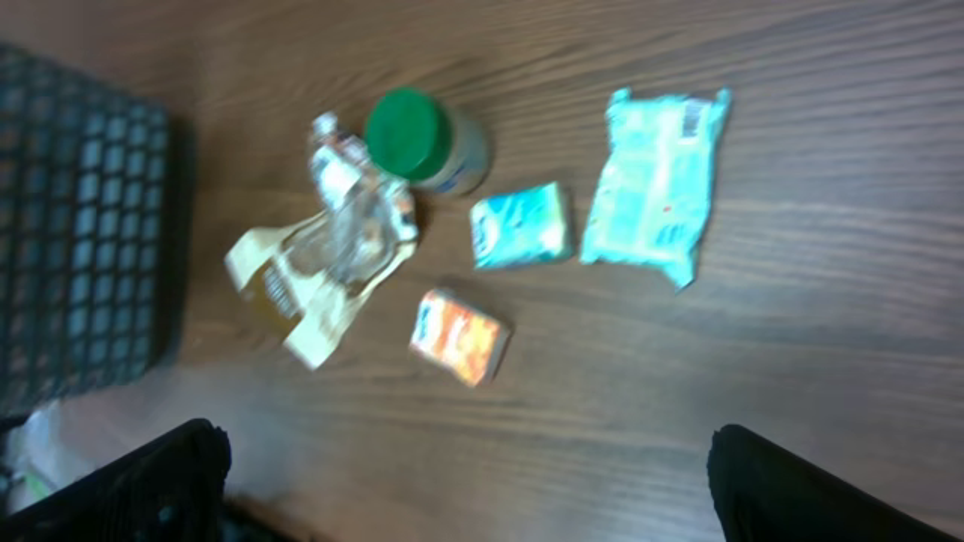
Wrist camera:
Prompt: teleop check: sideways distance from claw to the teal packet @ (651, 204) (centimetres)? Number only. Count left as positive.
Response: -11.3

Prompt: How far do I need to slide sideways to line up with the snack bag @ (460, 337) (centimetres)? Number only. Use signs: + is left.
Response: 1.6

